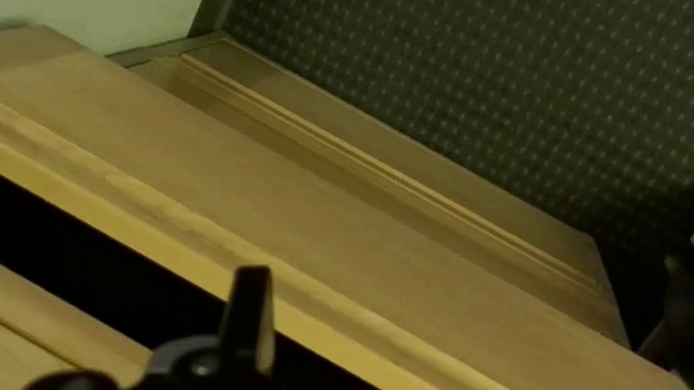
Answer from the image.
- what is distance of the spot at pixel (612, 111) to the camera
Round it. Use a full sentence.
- The distance between the lens and the spot at pixel (612, 111) is 103 centimeters.
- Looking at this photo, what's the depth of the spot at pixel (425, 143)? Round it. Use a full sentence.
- The spot at pixel (425, 143) has a depth from the camera of 109 centimeters.
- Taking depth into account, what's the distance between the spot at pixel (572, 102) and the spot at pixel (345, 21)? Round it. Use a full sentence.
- distance from the spot at pixel (572, 102) to the spot at pixel (345, 21) is roughly 34 centimeters
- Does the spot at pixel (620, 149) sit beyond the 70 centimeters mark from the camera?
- Yes
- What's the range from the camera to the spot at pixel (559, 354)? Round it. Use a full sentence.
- Seen from the camera, the spot at pixel (559, 354) lies at a depth of 51 centimeters.
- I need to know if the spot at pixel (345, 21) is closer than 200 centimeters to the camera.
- Yes
